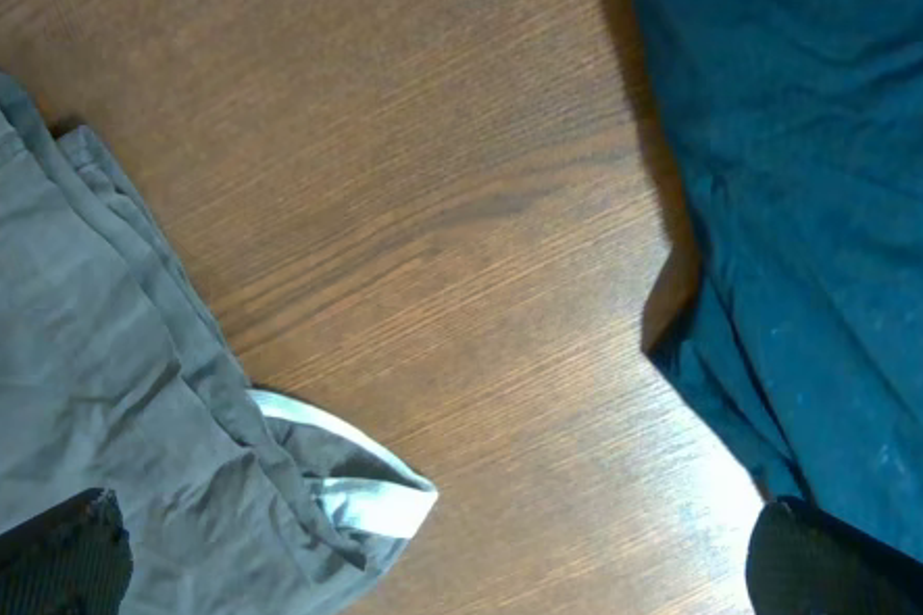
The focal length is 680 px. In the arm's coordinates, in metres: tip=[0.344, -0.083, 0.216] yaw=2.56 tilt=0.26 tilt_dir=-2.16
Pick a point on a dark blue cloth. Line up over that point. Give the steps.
Dark blue cloth: pixel (876, 40)
Spot straight below the gripper: (439, 273)
Error right in the image ≈ 0.172 m
Error up in the image ≈ 0.100 m
Image right, in the arm's axes = (cos(yaw), sin(yaw)) = (cos(2.56), sin(2.56)) = (-0.836, 0.549)
Image up, in the arm's axes = (-sin(yaw), cos(yaw)) = (-0.549, -0.836)
Move = error right · image right + error up · image up = 0.172 · (-0.836, 0.549) + 0.100 · (-0.549, -0.836) = (-0.199, 0.011) m
New position = tip + move = (0.344, -0.083) + (-0.199, 0.011) = (0.145, -0.072) m
Distance to move = √((-0.199)² + 0.011²) = 0.199 m
Lined up already (within 0.02 m)? 0.199 ≥ 0.02, so no
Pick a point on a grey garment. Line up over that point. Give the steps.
Grey garment: pixel (11, 374)
Spot straight below the gripper: (439, 273)
Error right in the image ≈ -0.211 m
Error up in the image ≈ -0.052 m
Image right, in the arm's axes = (cos(yaw), sin(yaw)) = (cos(2.56), sin(2.56)) = (-0.836, 0.549)
Image up, in the arm's axes = (-sin(yaw), cos(yaw)) = (-0.549, -0.836)
Move = error right · image right + error up · image up = -0.211 · (-0.836, 0.549) + (-0.052) · (-0.549, -0.836) = (0.205, -0.072) m
New position = tip + move = (0.344, -0.083) + (0.205, -0.072) = (0.549, -0.155) m
Distance to move = √(0.205² + (-0.072)²) = 0.217 m
Lined up already (within 0.02 m)? 0.217 ≥ 0.02, so no
